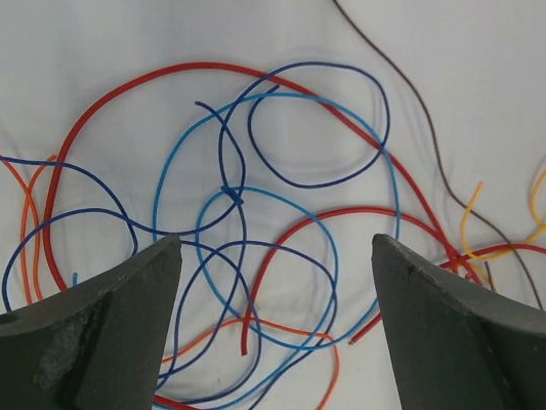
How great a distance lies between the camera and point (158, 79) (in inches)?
7.60

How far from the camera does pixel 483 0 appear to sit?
21.3 cm

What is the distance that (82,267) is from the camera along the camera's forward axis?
20.0 centimetres

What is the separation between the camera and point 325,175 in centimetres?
21.4

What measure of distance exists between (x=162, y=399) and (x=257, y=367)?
0.052 meters

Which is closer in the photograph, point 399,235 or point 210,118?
point 210,118

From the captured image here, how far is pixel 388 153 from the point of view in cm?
21.7

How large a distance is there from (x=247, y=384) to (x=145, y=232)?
4.01 inches

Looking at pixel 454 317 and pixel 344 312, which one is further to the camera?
pixel 344 312

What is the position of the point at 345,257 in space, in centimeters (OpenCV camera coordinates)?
(4.0, 2.9, 22.3)

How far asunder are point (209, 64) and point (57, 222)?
0.351 feet

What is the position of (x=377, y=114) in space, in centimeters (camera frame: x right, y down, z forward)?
(5.6, -4.9, 21.3)

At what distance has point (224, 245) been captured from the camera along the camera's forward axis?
0.206m

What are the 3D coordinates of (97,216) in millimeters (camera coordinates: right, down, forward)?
(-86, 6, 198)

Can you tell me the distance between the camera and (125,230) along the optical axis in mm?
201

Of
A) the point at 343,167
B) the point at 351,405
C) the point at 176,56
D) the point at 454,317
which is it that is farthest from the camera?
the point at 351,405

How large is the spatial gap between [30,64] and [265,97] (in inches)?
4.36

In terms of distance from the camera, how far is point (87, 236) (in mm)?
199

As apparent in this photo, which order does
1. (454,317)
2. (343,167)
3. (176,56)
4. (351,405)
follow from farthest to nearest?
(351,405) > (343,167) > (176,56) > (454,317)

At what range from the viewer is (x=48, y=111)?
0.187 metres

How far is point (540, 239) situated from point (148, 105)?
0.789 feet

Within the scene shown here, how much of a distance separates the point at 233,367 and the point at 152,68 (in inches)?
6.38
